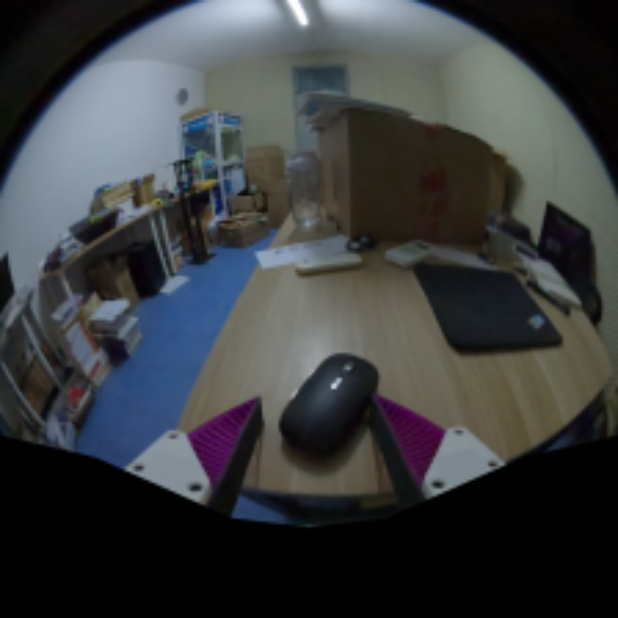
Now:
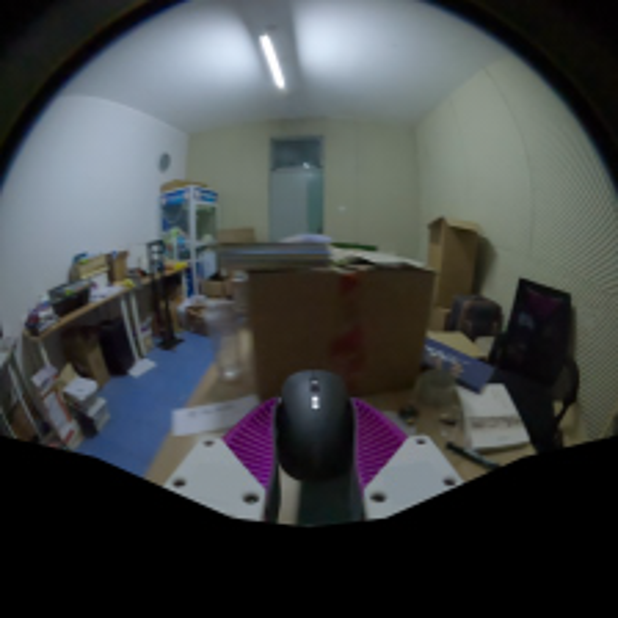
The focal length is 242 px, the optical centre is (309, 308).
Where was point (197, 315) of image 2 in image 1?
[229, 228]
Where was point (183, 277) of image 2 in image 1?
[211, 195]
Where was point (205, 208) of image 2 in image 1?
[230, 130]
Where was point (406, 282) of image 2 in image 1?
[473, 145]
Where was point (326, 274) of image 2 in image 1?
[415, 122]
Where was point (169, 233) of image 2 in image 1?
[194, 156]
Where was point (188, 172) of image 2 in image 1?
[208, 103]
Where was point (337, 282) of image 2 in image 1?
[423, 131]
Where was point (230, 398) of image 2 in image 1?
[316, 239]
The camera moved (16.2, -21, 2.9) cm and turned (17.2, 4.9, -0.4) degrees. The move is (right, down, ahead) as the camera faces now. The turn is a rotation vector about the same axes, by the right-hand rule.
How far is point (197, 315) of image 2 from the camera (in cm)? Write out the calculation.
Match in image 1: (229, 228)
Lens distortion: too large to triangulate
Estimated depth ≈ 254.0 cm
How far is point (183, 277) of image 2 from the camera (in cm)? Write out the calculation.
Match in image 1: (211, 195)
Lens distortion: too large to triangulate
Estimated depth ≈ 283.7 cm
